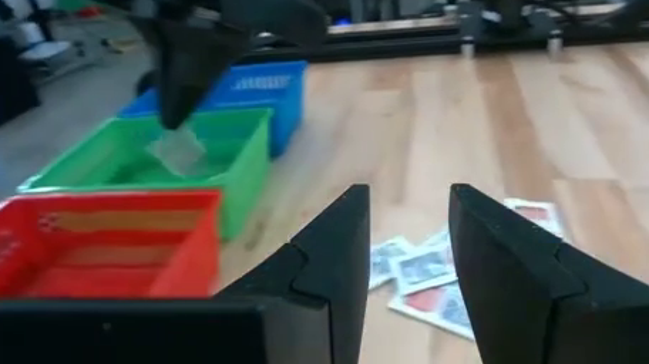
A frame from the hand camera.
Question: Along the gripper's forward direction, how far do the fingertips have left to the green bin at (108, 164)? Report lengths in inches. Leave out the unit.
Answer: 10.1

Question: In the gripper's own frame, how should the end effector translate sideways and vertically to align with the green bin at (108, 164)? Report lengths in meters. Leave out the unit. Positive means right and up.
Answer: [-0.232, -0.106]

